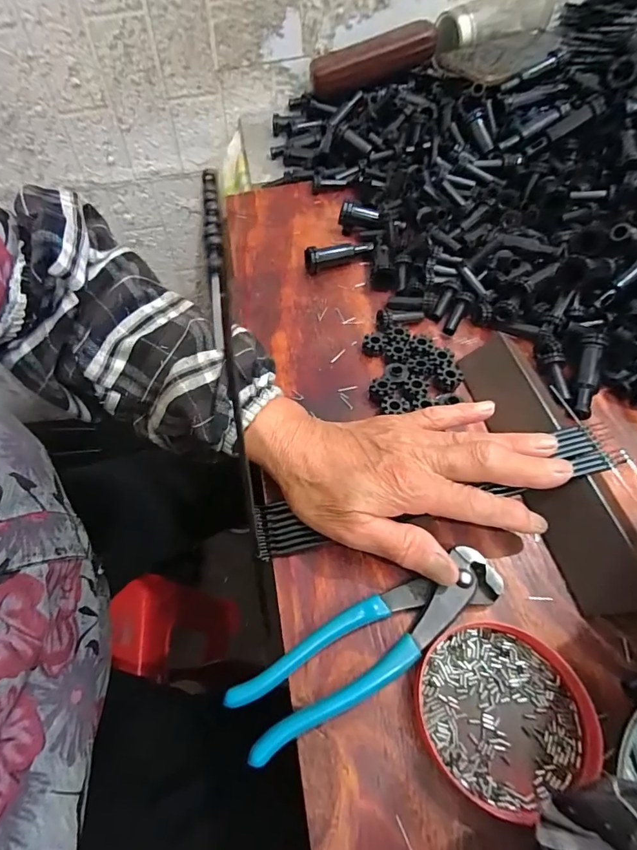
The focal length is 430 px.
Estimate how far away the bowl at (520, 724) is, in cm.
21.9
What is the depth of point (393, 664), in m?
0.232
